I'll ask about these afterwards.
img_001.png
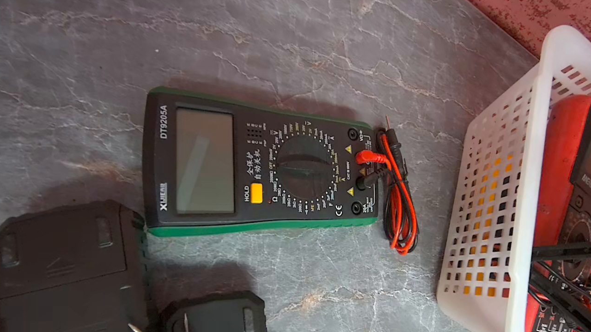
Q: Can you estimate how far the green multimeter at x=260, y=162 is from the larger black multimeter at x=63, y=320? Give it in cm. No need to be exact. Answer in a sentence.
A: It comes to 13 centimetres.
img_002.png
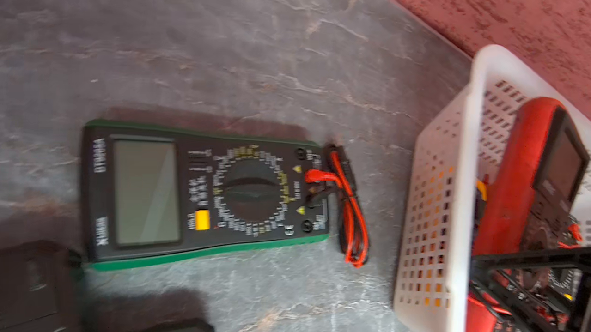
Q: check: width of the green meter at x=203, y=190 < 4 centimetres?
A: no
